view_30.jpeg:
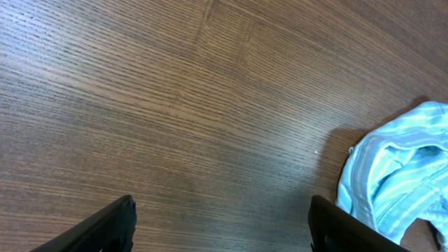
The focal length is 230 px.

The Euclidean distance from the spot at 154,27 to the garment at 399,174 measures 27.7 cm.
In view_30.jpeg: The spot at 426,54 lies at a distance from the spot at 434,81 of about 3.4 cm.
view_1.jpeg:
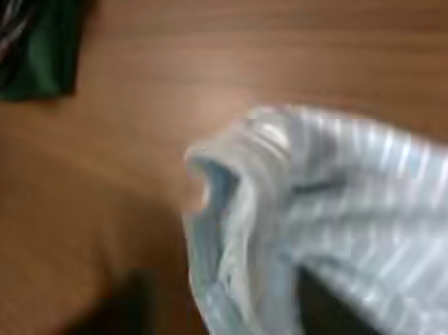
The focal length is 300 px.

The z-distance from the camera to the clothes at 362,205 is 17.3 cm.
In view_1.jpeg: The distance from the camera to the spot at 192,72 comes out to 24.4 cm.
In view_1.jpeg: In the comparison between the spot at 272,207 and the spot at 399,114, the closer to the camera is the spot at 399,114.
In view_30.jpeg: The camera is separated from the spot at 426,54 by 24.6 cm.
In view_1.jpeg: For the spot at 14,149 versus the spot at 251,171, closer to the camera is the spot at 251,171.
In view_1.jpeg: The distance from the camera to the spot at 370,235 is 17.1 cm.
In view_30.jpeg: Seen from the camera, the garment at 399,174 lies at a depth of 23.9 cm.
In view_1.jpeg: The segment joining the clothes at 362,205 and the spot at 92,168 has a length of 24.8 cm.
